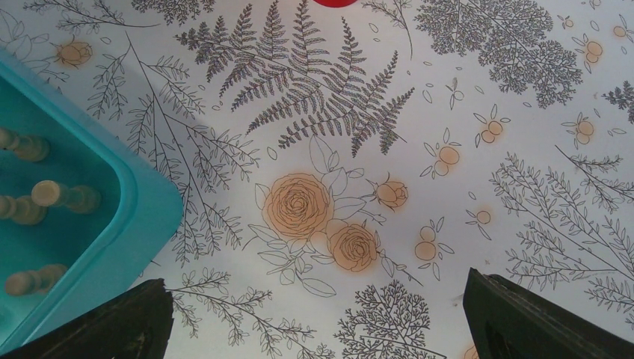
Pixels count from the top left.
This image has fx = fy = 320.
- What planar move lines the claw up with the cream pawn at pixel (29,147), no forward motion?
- 0.167 m to the left, 0.013 m up
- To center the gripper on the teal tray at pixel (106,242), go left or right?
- left
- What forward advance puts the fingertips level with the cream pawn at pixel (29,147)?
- 0.094 m
